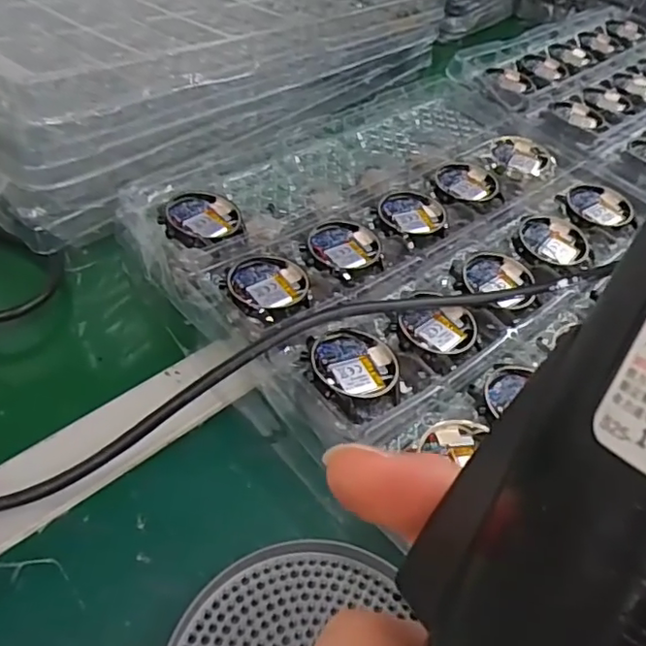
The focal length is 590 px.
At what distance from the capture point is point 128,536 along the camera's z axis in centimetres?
26.2

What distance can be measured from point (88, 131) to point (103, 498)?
0.700ft

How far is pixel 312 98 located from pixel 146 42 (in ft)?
0.507

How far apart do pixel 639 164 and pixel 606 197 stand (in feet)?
0.196

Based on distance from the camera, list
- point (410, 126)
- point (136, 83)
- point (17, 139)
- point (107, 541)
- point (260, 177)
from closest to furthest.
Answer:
point (107, 541) < point (17, 139) < point (136, 83) < point (260, 177) < point (410, 126)

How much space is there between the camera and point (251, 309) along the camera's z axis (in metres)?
0.311

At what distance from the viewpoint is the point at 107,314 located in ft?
1.469

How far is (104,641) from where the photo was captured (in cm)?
23.6

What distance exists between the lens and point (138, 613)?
246 mm

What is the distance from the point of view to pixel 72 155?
0.346 meters

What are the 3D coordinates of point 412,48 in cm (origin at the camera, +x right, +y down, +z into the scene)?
(8.7, -26.5, 56.9)

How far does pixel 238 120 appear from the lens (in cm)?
44.8

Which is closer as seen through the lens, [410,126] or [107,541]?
[107,541]

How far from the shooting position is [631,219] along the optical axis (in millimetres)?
400

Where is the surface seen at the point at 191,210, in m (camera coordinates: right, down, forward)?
(-0.079, -0.068, 0.356)

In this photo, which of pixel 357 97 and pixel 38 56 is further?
pixel 357 97

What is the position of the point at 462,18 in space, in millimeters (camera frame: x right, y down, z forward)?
(162, -354, 685)

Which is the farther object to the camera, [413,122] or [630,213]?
[413,122]

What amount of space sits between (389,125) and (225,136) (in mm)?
130

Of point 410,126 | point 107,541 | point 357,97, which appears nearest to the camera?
point 107,541

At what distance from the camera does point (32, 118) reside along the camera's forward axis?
31.2 centimetres

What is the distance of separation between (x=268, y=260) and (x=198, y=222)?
0.049 meters

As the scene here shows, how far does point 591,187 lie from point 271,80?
0.819 ft
